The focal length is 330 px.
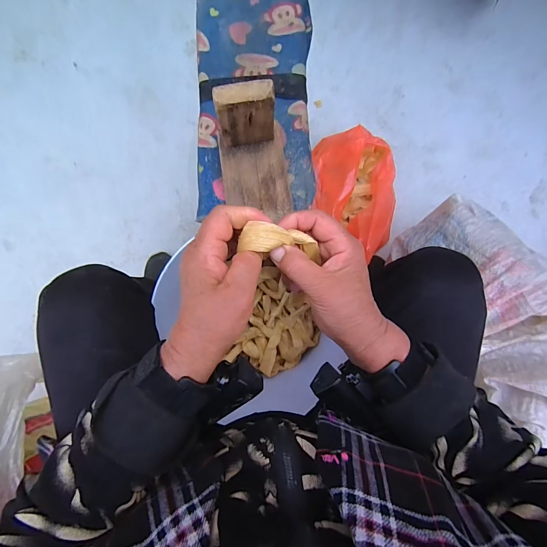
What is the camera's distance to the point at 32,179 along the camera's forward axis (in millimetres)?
820

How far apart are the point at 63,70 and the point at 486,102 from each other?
1097 millimetres

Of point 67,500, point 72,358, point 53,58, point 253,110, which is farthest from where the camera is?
point 53,58

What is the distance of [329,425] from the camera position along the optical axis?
275 millimetres

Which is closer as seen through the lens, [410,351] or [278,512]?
[278,512]

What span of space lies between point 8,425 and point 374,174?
800mm

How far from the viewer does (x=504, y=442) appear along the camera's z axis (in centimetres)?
26.9

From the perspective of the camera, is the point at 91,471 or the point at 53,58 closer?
the point at 91,471

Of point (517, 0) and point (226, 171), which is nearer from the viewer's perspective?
point (226, 171)

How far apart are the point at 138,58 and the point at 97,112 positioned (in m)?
0.174

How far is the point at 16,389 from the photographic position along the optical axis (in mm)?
429

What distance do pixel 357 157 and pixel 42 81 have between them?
82.0 cm

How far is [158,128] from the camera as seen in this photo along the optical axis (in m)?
0.834

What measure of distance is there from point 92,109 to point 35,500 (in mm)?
885

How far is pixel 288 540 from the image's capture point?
188 mm

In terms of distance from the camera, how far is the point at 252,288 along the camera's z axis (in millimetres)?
243

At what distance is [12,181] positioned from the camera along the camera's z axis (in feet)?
2.680

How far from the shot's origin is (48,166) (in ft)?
2.702

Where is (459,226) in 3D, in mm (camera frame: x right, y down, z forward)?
(313, -79, 549)

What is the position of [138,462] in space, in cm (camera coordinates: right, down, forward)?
(-9.7, 13.6, 23.6)

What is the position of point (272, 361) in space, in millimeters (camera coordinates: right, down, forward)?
(-1, 169, 630)

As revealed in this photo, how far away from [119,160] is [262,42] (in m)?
0.569

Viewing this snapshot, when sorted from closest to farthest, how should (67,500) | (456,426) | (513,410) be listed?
(67,500) → (456,426) → (513,410)
